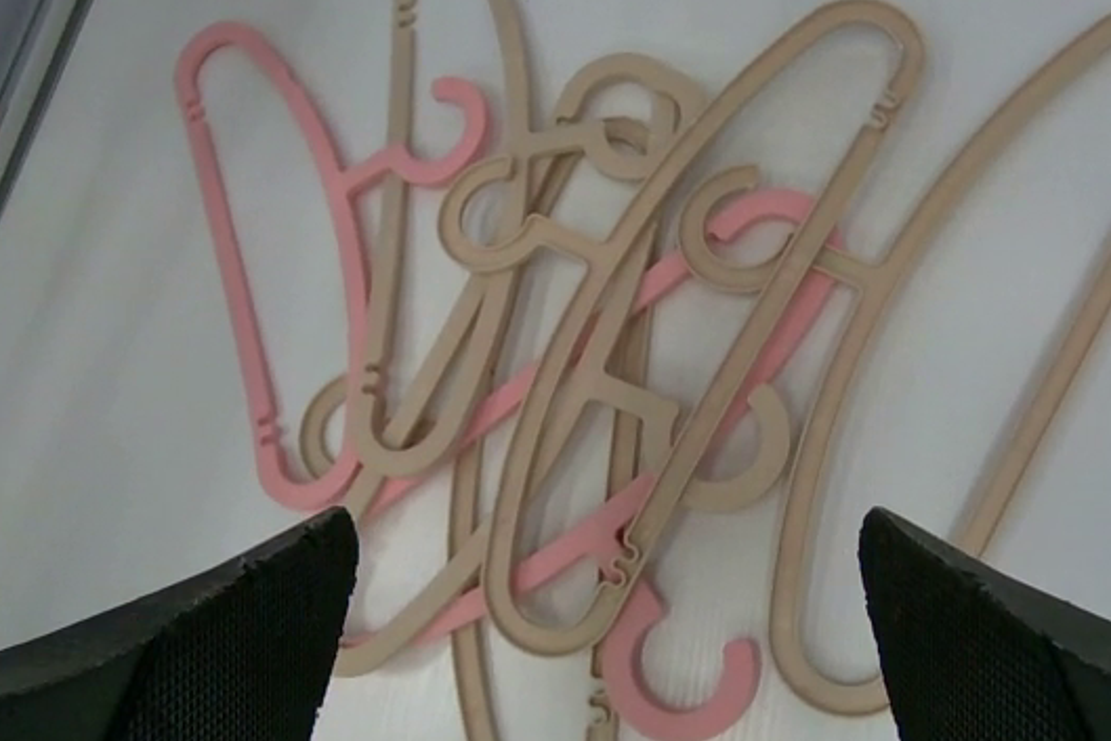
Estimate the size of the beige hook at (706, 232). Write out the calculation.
Actual span ≈ 40.7 cm
Opposite edges: (493, 614), (835, 3)
Apparent span = √((835 − 493)² + (614 − 3)²) = 700 px
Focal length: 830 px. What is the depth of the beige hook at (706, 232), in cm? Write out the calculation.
Distance from the camera = focal length × actual span ÷ apparent span = 830 × 40.7 ÷ 700 = 48.3 cm
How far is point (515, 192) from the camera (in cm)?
51.7
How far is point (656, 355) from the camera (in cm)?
48.1
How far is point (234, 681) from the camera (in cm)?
10.1
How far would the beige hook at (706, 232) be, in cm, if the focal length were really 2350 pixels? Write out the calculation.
Distance from the camera = focal length × actual span ÷ apparent span = 2350 × 40.7 ÷ 700 = 136.6 cm
